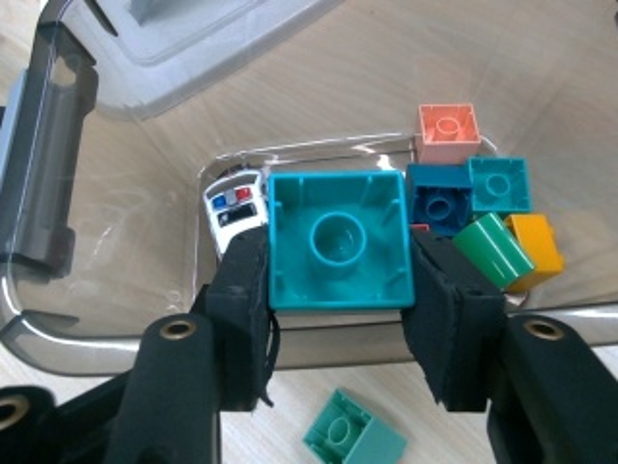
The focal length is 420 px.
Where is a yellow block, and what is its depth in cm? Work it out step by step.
Pixel: (537, 240)
Edges: (535, 213), (535, 285)
Span in the image = 285 - 213 = 72 px
Real span ≈ 3.6 cm
Distance = focal length · real span / span in the image = 420 · 3.6 / 72 = 21.0 cm
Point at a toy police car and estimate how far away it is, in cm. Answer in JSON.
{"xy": [234, 205], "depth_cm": 21.9}
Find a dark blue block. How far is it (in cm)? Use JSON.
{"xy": [437, 200], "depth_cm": 22.5}
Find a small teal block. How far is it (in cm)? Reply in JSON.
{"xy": [499, 184], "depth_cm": 23.1}
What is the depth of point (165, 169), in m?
0.282
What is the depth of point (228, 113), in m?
0.293
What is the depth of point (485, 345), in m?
0.072
